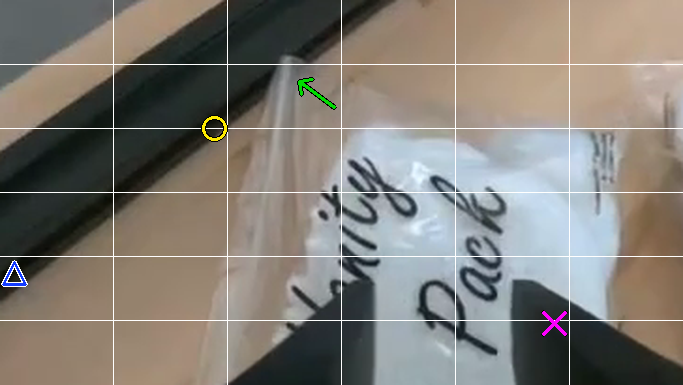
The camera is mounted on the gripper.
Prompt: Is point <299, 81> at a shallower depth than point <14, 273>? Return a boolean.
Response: false

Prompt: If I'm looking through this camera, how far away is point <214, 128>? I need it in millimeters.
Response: Around 162 millimetres.

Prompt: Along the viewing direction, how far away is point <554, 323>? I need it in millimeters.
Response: Maybe 83 millimetres.

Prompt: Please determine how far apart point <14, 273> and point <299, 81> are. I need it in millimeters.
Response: About 84 millimetres apart.

